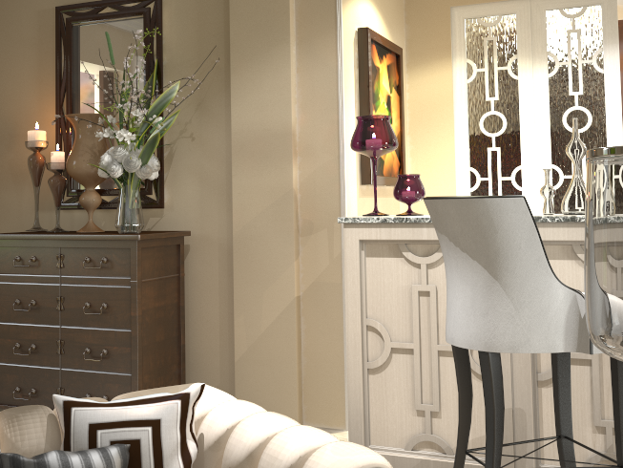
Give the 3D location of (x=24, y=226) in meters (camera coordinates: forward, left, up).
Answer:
(4.11, 1.42, 0.03)

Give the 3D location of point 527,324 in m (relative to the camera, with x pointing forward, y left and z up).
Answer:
(2.27, -0.55, -0.23)

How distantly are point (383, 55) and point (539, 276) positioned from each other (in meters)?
1.93

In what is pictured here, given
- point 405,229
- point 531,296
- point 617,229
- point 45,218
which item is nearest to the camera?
point 617,229

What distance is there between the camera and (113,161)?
341cm

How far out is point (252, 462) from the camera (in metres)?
1.47

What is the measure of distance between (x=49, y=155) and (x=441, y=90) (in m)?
2.04

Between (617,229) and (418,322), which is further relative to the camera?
(418,322)

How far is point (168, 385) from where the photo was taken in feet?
11.9

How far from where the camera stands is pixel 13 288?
3.60 m

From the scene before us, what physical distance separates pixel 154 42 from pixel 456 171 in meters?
1.70

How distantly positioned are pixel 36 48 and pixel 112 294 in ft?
4.71

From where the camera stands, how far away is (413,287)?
9.84 ft

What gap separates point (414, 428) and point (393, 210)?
1.43m

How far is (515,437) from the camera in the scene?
9.45 ft

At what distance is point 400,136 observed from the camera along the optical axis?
13.8ft

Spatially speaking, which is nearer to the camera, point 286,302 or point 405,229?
point 405,229

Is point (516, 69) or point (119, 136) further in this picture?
point (516, 69)

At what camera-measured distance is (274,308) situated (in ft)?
11.8

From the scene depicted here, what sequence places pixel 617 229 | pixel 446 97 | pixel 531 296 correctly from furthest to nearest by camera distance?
pixel 446 97
pixel 531 296
pixel 617 229

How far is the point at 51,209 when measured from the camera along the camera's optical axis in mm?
4047

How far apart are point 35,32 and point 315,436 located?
3255mm

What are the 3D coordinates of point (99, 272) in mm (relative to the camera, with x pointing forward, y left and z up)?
(3440, 868, -160)
